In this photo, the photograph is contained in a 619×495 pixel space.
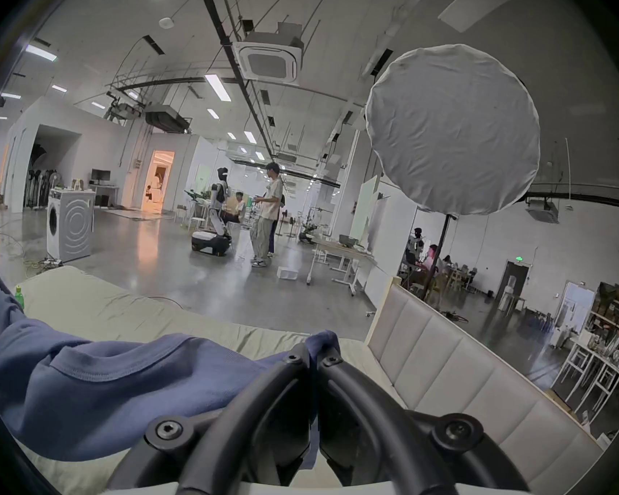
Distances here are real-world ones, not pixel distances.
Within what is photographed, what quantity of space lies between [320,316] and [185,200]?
6.153 m

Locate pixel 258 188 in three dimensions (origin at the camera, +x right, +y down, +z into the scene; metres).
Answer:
(-1.843, -2.161, 7.189)

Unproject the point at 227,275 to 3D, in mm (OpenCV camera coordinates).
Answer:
(-1202, 394, 2855)

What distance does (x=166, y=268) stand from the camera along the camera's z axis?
95.40 inches

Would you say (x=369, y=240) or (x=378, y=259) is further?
(x=369, y=240)

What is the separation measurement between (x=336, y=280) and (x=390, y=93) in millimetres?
3457

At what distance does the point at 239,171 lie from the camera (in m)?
6.999

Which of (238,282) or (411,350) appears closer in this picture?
(411,350)

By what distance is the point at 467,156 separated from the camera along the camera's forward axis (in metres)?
0.658

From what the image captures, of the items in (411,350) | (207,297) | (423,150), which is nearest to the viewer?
(411,350)

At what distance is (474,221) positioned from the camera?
6.394 metres

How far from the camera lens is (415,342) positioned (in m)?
0.638

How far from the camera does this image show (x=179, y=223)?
5399 millimetres

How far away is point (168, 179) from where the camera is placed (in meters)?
5.776

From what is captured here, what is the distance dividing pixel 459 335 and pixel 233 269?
10.420ft

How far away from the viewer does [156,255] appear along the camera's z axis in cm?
276.8

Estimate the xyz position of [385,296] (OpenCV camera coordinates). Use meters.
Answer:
(0.378, 0.242, 0.954)

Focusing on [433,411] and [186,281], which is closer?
[433,411]

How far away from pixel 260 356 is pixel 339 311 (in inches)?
76.47

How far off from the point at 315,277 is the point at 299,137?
19.854ft

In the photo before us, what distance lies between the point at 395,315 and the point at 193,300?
1.891 metres

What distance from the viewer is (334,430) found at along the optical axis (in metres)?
0.067

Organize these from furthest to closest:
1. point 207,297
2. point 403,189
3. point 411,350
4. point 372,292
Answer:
point 372,292 → point 207,297 → point 403,189 → point 411,350
